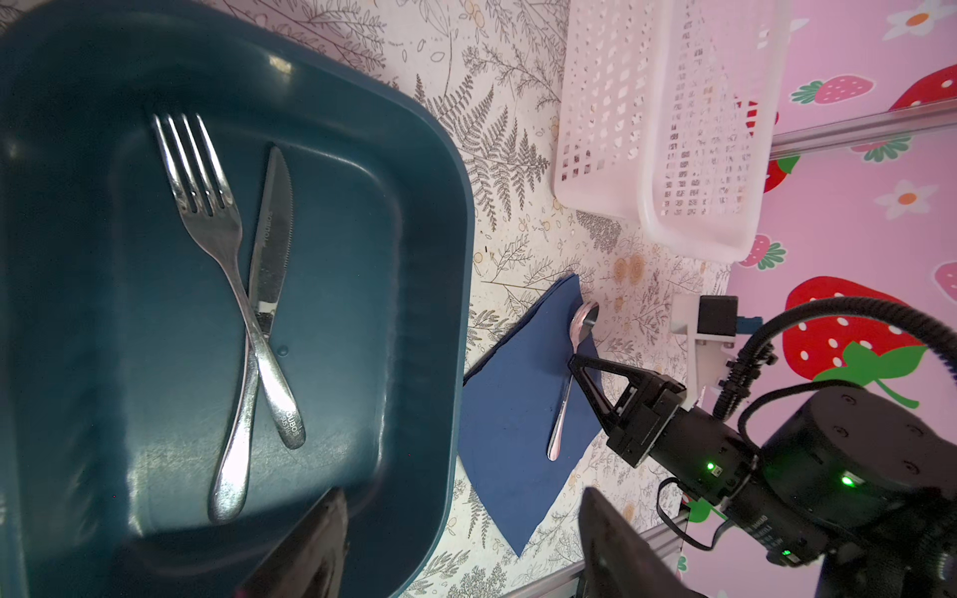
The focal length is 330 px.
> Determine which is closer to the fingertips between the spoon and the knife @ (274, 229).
the knife
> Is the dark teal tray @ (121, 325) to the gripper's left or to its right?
left
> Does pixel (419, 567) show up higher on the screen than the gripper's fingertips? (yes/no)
no
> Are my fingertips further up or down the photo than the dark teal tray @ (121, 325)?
down
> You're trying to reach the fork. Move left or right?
left
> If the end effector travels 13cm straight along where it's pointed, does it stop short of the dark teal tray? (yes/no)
no
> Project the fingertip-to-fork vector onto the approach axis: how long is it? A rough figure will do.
roughly 10cm
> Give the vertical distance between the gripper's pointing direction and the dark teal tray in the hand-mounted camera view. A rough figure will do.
2cm up
